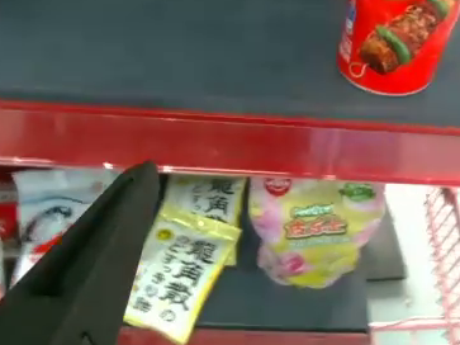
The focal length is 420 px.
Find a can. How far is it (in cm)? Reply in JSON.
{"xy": [404, 4], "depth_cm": 21.7}
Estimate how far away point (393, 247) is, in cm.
124.9
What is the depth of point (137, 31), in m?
0.289
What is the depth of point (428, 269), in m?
1.236
